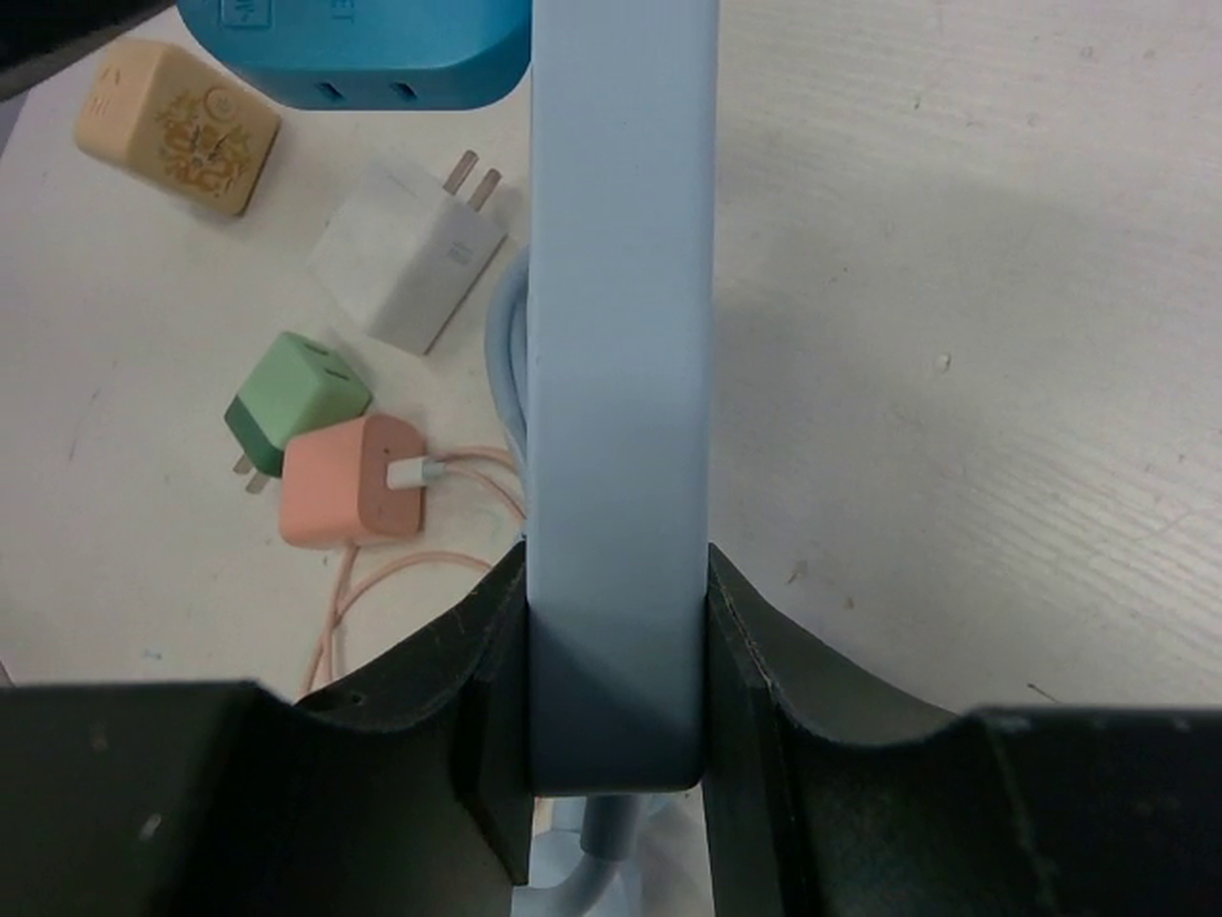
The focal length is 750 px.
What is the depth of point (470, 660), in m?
0.09
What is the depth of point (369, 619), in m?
0.27
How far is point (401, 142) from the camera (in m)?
0.31
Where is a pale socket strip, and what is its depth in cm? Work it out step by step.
Location: (621, 383)
Edges: (525, 392), (709, 396)
Apparent span = sqrt((709 - 525)^2 + (396 - 392)^2) = 184 px
Actual span: about 2.6 cm
Depth = focal length * actual span / apparent span = 750 * 2.6 / 184 = 10.6 cm
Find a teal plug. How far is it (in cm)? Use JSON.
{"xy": [354, 46], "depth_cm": 11.2}
